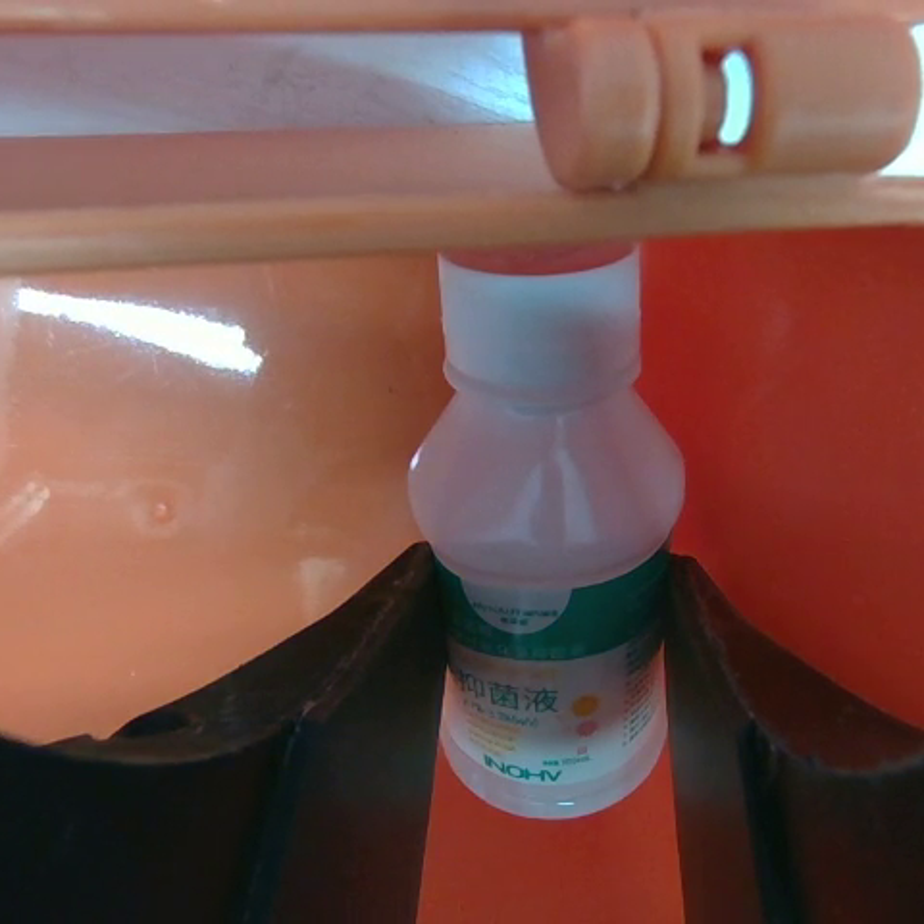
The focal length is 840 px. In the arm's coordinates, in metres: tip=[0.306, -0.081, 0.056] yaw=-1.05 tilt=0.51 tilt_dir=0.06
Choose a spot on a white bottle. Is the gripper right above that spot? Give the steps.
White bottle: at (543, 462)
Going straight down, the gripper lands at: (555, 567)
Error right in the picture ≈ -0.006 m
Error up in the picture ≈ 0.033 m
Picture right, in the arm's axes = (cos(yaw), sin(yaw)) = (cos(-1.05), sin(-1.05)) = (0.498, -0.867)
Picture up, in the arm's axes = (-sin(yaw), cos(yaw)) = (0.867, 0.498)
Move = error right × picture right + error up × picture up = -0.006 × (0.498, -0.867) + 0.033 × (0.867, 0.498) = (0.026, 0.022) m
Target = tip + move = (0.306, -0.081) + (0.026, 0.022) = (0.332, -0.059) m
Distance to move = √(0.026² + 0.022²) = 0.034 m
Lined up (within 0.02 m)? 0.034 ≥ 0.02, so no
